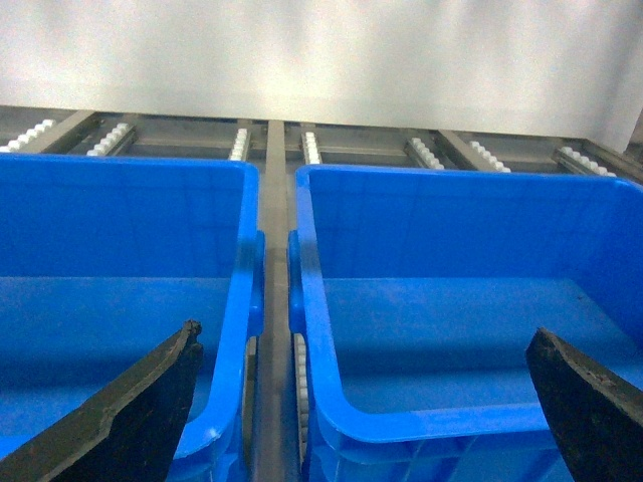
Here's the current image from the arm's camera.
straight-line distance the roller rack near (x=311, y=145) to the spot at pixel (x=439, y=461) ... 87.6 cm
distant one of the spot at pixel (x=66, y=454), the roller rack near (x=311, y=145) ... the roller rack near (x=311, y=145)
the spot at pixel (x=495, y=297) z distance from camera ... 54.8 cm
